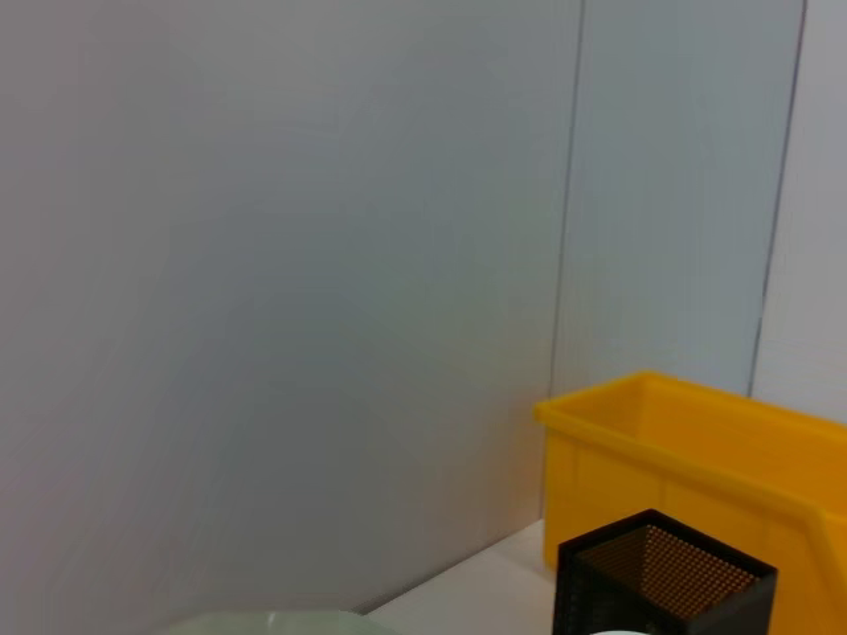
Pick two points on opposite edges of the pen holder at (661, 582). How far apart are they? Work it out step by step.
Real size ≈ 9.9 cm
Opposite edges: (557, 572), (776, 572)
Size in the image = 776 − 557 = 219 px
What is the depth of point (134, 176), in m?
0.35
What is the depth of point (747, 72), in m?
0.77
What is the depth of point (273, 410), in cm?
43.2
